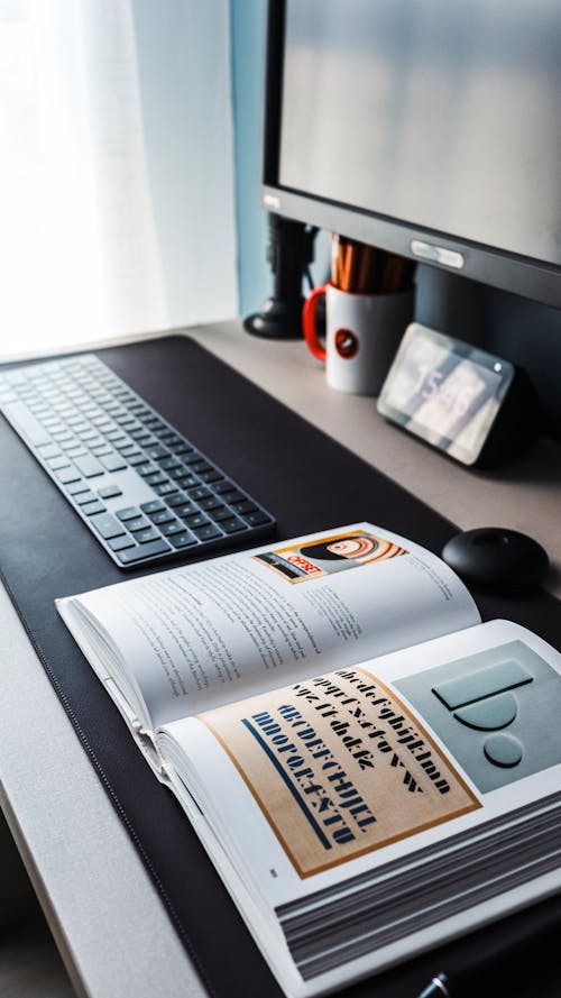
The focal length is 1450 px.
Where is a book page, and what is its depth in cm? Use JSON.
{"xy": [274, 614], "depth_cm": 95.3}
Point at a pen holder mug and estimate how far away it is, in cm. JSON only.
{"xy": [357, 335], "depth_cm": 131.3}
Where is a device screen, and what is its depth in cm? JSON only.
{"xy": [444, 392], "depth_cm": 121.5}
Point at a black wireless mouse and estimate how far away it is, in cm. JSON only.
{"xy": [496, 558], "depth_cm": 103.0}
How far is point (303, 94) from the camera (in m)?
1.253
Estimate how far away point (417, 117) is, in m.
1.119
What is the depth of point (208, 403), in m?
1.315
